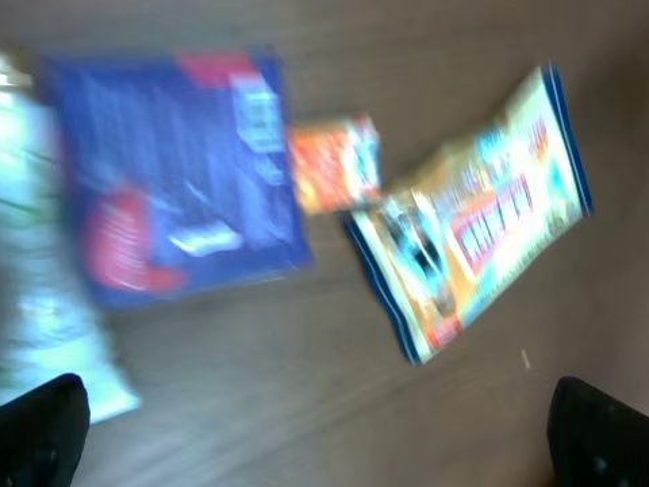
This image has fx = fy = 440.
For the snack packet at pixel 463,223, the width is 12 cm.
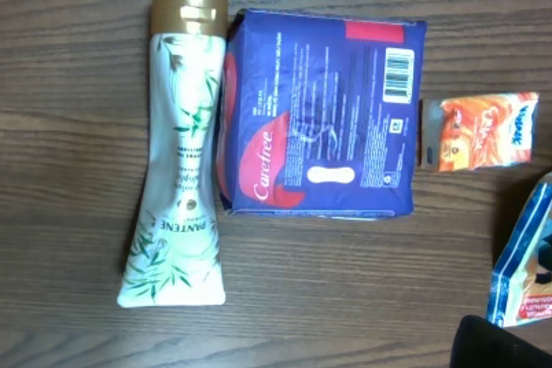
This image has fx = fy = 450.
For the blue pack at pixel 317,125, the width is 12 cm.
